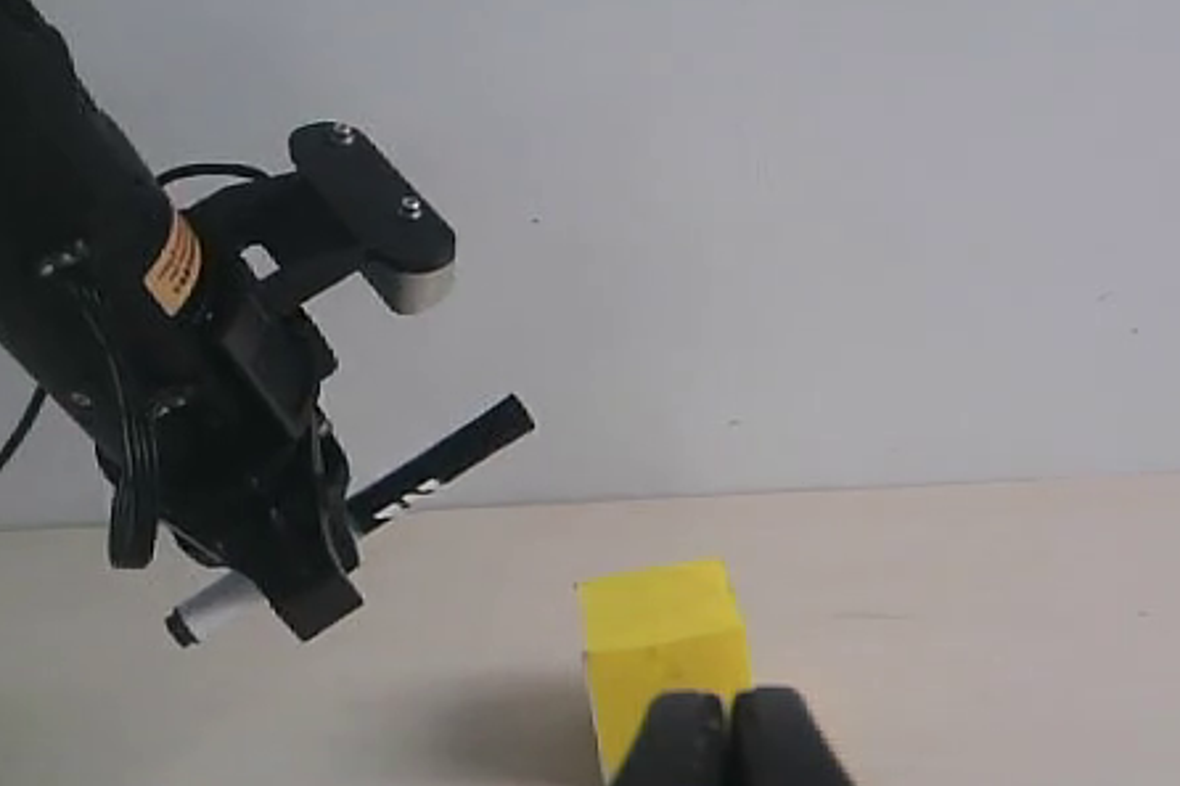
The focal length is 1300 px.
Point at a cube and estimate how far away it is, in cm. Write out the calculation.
Location: (654, 652)
Opposite edges: (587, 682), (749, 655)
Span in pixels = √((749 − 587)² + (682 − 655)²) = 164 px
Physical span ≈ 5.6 cm
Distance = focal length × physical span ÷ span in pixels = 1300 × 5.6 ÷ 164 = 44.4 cm
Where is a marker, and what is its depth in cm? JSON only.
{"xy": [411, 488], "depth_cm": 43.4}
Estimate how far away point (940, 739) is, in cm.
47.9
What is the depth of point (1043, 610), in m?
0.564
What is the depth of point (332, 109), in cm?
66.7
